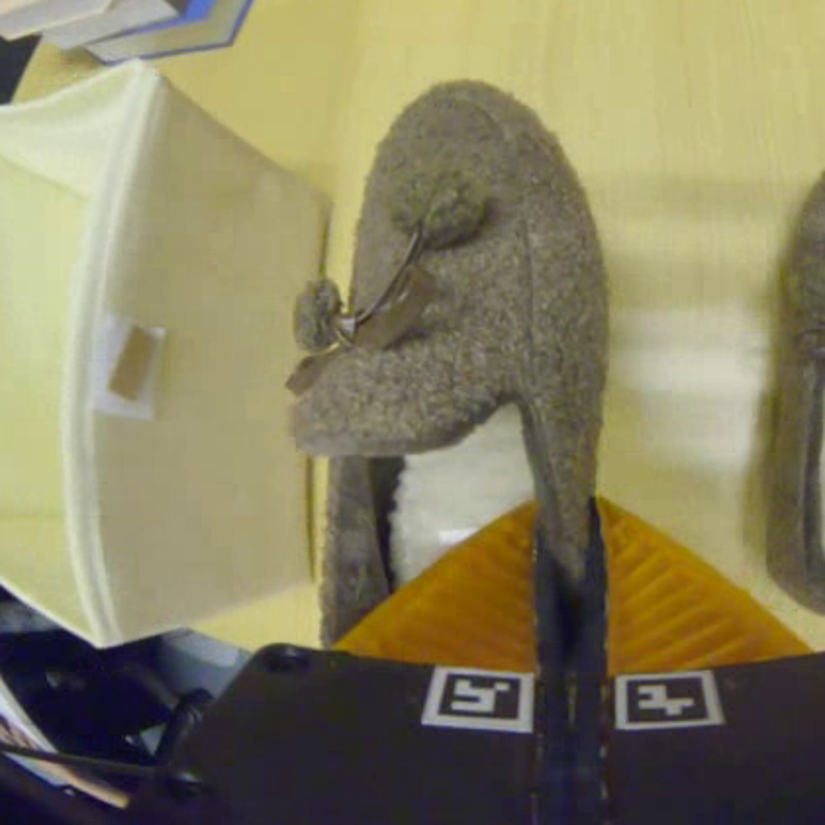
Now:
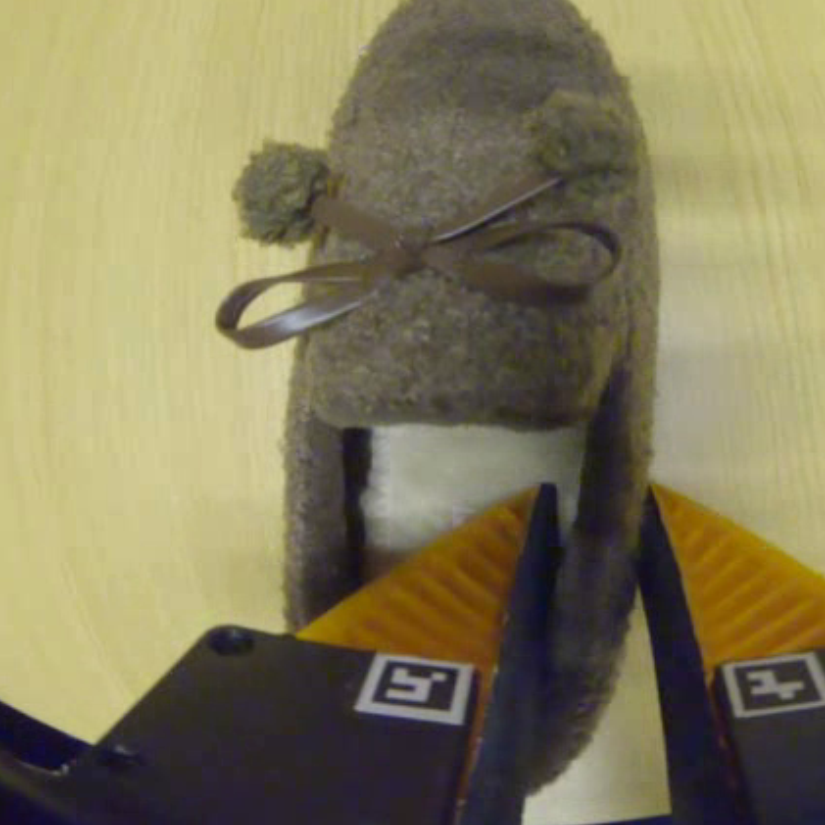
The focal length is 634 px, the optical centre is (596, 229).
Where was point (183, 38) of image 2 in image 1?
[633, 138]
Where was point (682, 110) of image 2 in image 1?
out of view
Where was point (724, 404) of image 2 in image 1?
out of view
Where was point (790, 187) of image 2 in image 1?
out of view
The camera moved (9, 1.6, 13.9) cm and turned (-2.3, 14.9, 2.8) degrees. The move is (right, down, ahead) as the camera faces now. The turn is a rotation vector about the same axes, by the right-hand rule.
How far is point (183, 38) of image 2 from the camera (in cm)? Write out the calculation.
Same point in image 1: (633, 138)
Lens distortion: too large to triangulate
Estimated depth ≈ 19.9 cm
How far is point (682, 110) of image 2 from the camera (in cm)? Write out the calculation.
Same point in image 1: out of view, so can't triangulate
Estimated depth ≈ 21.4 cm
